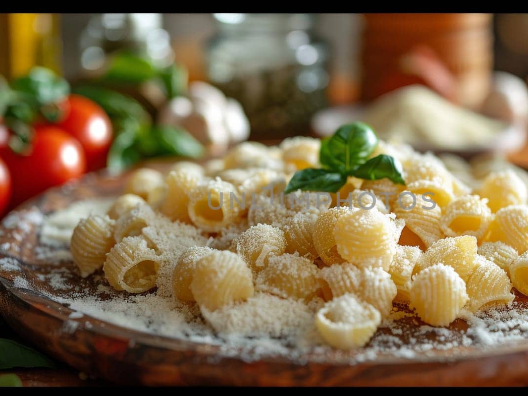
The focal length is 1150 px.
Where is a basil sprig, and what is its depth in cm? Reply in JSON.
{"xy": [138, 130], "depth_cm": 71.8}
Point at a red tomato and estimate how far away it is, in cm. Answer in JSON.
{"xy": [44, 162], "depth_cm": 62.6}
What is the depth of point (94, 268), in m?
0.50
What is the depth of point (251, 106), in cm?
79.7
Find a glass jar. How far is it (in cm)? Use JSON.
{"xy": [269, 71], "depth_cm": 79.0}
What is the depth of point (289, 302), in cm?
45.3
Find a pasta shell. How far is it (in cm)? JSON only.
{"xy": [347, 322], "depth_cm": 43.2}
